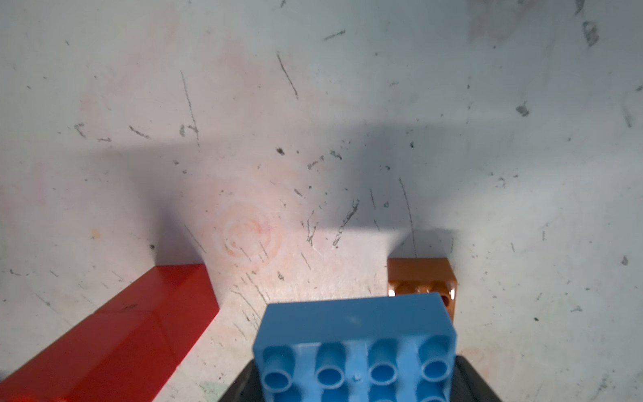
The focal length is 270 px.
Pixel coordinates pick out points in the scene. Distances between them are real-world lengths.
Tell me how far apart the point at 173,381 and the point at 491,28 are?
273mm

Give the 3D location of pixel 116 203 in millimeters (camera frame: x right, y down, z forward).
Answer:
(-112, 2, 165)

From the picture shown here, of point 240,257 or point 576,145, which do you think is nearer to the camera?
point 576,145

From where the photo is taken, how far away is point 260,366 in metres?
0.084

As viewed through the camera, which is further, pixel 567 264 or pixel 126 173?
pixel 126 173

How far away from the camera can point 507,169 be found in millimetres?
118

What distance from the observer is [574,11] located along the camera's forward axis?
0.096 meters

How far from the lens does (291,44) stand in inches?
4.76

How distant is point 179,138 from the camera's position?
14.5 centimetres

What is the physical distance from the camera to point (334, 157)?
13.2 cm

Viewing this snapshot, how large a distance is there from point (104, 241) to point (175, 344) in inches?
3.14

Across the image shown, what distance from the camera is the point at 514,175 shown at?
0.386 ft

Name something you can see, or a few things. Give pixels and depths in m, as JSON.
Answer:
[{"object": "brown square brick", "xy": [419, 275], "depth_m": 0.127}, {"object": "light blue oblong brick", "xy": [353, 331], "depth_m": 0.084}]

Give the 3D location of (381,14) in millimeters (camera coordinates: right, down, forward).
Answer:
(25, -70, 110)

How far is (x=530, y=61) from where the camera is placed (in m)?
0.104

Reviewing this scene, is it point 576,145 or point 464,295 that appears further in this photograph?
point 464,295

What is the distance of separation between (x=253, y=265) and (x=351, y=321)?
87 mm

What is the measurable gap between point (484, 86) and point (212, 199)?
0.140 meters
